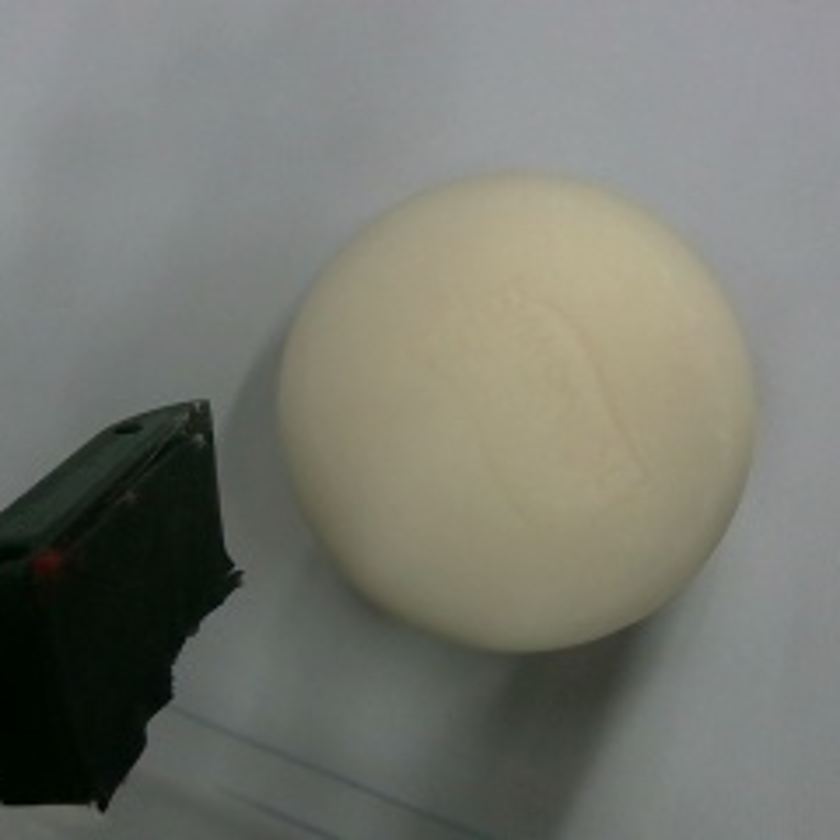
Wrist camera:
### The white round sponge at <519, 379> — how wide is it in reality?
It measures about 6.1 centimetres.

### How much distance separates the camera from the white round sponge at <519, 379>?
It's roughly 9.7 centimetres from the lens.

